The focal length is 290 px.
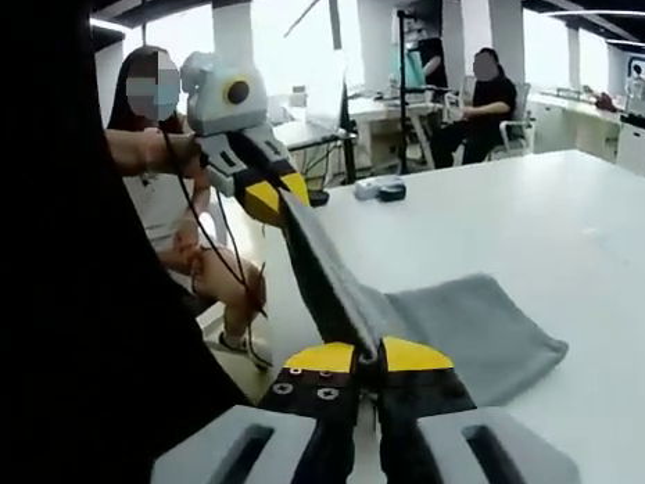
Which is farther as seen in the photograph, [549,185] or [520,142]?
[520,142]

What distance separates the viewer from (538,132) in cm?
247.6

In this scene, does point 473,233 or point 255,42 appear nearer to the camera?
point 473,233

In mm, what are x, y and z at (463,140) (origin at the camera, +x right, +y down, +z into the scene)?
(1094, -778, 1991)

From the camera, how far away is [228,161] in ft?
0.784

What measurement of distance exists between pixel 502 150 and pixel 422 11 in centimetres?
118.2

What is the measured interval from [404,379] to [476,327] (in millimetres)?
276

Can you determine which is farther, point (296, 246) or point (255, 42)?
point (255, 42)

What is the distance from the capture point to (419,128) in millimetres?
2146

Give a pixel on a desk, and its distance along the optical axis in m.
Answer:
(538,193), 0.558 m

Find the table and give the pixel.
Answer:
(622,246)

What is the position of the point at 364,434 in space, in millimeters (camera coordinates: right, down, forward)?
(32, 182, 229)

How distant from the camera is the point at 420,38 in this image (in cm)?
146.5

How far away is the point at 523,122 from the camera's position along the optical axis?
5.574ft

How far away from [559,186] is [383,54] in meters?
4.309

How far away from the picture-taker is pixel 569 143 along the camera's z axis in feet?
7.221

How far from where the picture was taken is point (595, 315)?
25.1cm

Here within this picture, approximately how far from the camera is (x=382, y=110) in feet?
6.652

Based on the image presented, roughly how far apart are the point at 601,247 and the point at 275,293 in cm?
57.1
